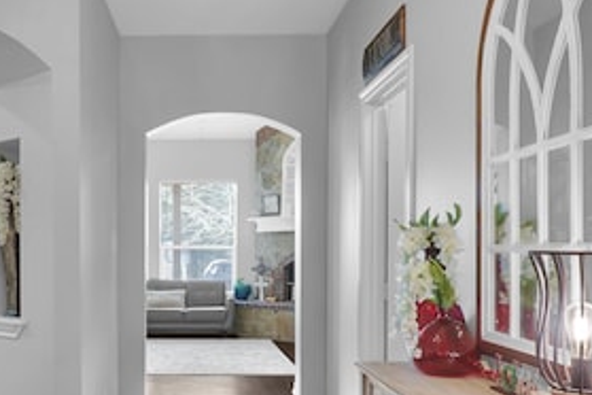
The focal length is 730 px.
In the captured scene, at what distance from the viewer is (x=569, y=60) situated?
2043 millimetres

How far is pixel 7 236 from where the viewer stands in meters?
3.54

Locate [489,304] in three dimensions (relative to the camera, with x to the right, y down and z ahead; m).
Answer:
(0.62, 0.36, 2.51)

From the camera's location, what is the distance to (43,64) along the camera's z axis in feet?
11.0

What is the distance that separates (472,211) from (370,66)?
156 cm

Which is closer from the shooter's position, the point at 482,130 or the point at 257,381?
the point at 482,130

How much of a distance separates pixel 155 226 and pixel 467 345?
9.23m

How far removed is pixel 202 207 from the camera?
11453mm

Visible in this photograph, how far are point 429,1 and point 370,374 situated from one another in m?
1.61

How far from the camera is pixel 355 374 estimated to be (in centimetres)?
435

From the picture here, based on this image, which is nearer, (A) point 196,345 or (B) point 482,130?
(B) point 482,130

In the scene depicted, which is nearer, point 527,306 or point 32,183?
point 527,306

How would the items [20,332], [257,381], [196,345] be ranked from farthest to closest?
[196,345] → [257,381] → [20,332]

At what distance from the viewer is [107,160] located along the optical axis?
4460 mm

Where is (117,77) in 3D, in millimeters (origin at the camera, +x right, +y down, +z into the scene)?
(-1235, -822, 5052)

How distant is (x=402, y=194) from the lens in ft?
13.3

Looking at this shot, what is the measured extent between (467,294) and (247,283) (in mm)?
8566

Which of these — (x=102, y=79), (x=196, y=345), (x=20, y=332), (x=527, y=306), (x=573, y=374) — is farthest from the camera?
(x=196, y=345)

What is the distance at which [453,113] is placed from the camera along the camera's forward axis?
2.94 m

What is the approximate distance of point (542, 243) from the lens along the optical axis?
2116 millimetres

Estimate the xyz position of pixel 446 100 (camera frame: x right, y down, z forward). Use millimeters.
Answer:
(569, -363, 3018)

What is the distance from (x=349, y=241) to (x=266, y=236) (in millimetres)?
6621

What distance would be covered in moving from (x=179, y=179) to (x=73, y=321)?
26.3ft
